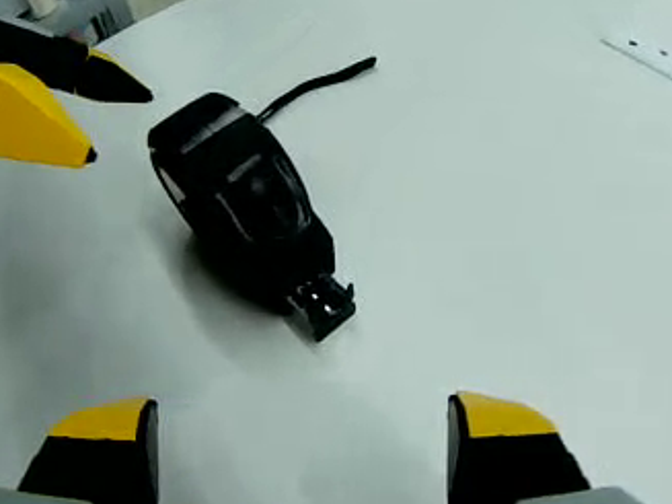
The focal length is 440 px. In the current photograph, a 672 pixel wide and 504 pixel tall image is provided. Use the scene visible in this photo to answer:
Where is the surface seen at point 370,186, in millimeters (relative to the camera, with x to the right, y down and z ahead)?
(20, -37, 245)

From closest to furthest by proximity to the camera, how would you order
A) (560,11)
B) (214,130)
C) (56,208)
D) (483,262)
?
(214,130)
(483,262)
(56,208)
(560,11)

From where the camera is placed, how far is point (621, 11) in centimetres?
34.3

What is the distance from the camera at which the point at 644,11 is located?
0.34 metres

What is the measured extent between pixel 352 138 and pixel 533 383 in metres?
0.18

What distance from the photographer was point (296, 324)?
0.661 feet

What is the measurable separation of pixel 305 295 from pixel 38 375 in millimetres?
161

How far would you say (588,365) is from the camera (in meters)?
0.17

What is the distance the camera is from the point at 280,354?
0.634 ft

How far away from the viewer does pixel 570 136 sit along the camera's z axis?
0.25 meters

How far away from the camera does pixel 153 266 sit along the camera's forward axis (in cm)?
23.1

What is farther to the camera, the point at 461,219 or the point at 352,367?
the point at 461,219

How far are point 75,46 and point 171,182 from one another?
0.11 metres

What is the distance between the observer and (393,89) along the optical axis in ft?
0.97

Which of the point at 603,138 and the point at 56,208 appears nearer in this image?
the point at 603,138

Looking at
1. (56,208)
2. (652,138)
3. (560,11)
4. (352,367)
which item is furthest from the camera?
(560,11)

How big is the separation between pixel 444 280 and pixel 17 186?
347 mm

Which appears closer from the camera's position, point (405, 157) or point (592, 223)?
point (592, 223)

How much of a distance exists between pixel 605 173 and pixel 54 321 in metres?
0.34

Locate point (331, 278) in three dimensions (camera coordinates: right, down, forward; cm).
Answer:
(-0.2, 1.2, 19.3)

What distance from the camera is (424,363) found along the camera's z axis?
18.2cm

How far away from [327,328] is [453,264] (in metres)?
0.07

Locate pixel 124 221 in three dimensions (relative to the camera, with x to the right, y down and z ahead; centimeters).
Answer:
(-13.6, -1.7, 25.6)
